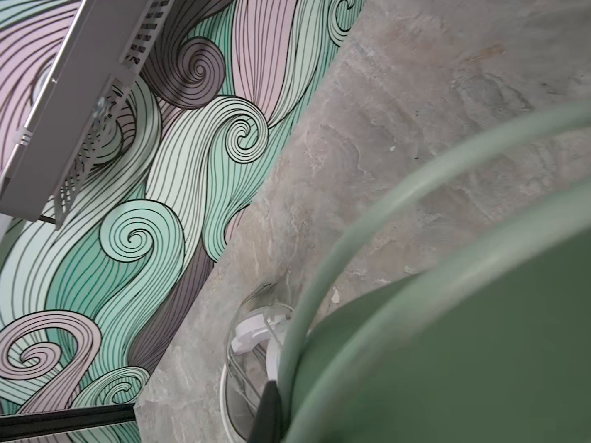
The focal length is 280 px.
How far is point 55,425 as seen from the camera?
0.586 m

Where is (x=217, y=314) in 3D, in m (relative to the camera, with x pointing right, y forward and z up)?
(-0.176, 0.612, -0.196)

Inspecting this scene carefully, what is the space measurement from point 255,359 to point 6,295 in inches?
17.67

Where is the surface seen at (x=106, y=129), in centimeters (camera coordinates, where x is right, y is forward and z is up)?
(-22.9, 33.2, 10.3)

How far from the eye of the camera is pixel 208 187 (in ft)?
2.011

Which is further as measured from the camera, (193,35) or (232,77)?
(232,77)

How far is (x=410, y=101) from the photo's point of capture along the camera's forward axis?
48.7cm

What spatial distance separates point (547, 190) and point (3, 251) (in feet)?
2.570

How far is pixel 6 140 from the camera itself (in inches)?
15.44

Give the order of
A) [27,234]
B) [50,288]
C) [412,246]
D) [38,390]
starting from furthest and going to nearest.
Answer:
[38,390]
[50,288]
[27,234]
[412,246]

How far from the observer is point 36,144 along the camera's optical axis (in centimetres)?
29.3

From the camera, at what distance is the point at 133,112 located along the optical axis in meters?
0.475

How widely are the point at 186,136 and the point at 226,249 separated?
25.4cm

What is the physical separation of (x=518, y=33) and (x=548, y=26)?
0.031 metres

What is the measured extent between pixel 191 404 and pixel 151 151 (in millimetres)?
493

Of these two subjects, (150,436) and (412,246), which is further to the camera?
(150,436)

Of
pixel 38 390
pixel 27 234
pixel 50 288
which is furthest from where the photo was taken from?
pixel 38 390

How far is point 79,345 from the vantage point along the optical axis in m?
0.576

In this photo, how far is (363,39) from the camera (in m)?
0.604

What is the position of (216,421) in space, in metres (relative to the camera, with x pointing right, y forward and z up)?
(-0.153, 0.518, -0.362)

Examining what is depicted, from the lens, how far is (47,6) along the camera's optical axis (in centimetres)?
36.7

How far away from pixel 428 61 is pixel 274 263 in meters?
0.429
